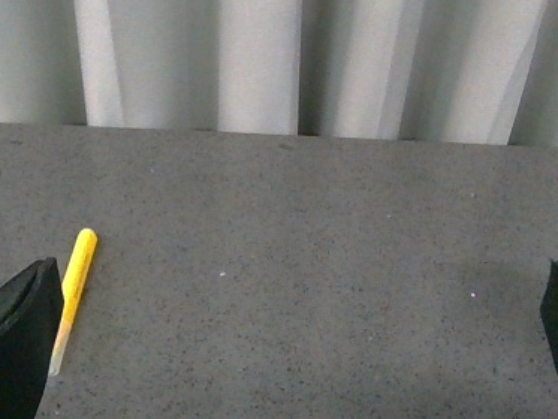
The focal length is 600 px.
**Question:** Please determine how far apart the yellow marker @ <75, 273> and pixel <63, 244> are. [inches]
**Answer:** 2.2 in

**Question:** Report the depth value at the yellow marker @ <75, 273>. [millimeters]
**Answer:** 444 mm

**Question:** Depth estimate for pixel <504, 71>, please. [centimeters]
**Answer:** 62.7 cm

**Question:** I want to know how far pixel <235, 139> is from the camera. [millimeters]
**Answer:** 654 mm

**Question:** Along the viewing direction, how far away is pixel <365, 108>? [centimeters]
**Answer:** 65.0 cm

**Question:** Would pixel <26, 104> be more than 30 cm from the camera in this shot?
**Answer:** Yep

